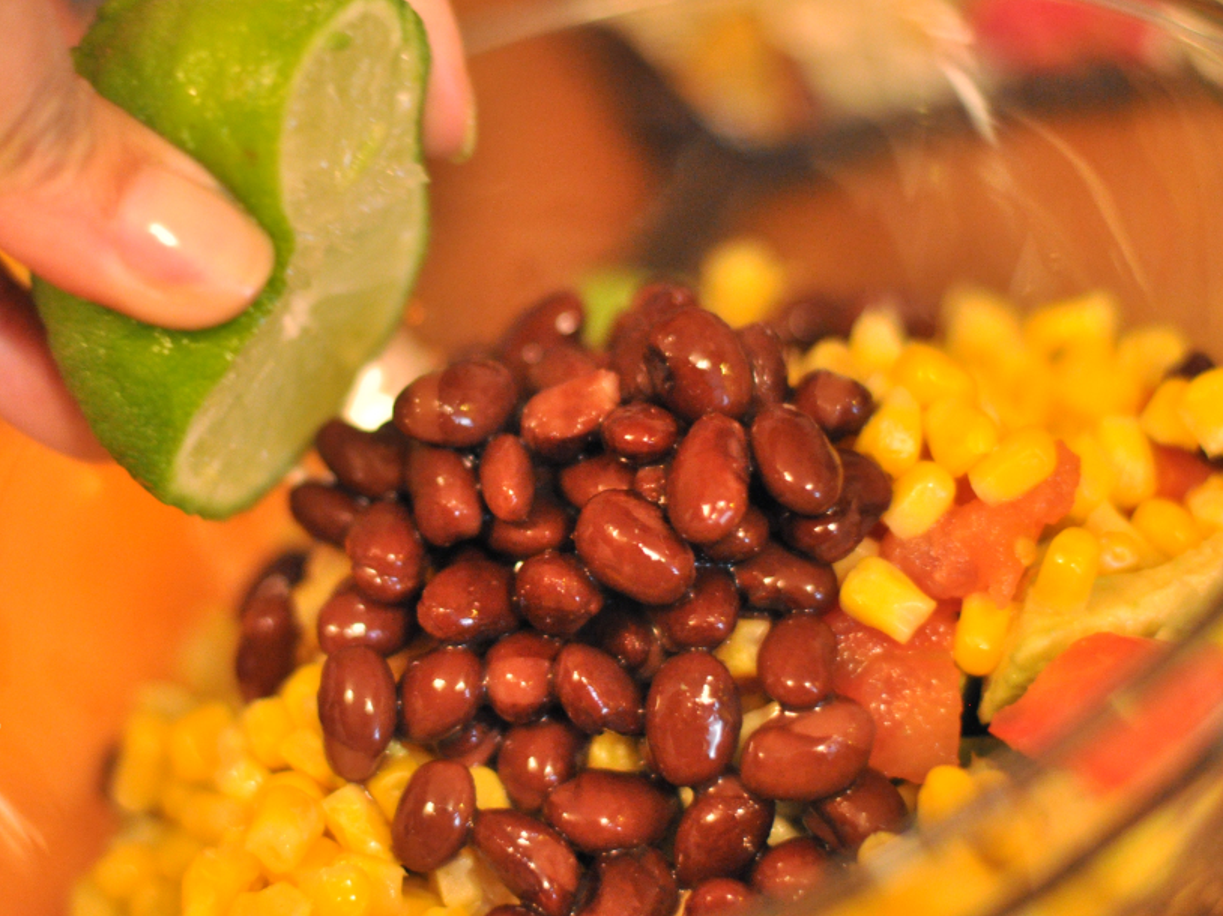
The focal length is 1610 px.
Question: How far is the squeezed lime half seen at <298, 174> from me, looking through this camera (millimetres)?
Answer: 145 millimetres

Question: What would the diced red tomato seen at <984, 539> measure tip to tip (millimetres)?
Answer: 19 millimetres

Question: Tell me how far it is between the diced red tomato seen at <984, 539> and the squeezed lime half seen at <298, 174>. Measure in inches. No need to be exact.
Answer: 3 inches

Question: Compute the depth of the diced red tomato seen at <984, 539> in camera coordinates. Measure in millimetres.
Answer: 161 millimetres

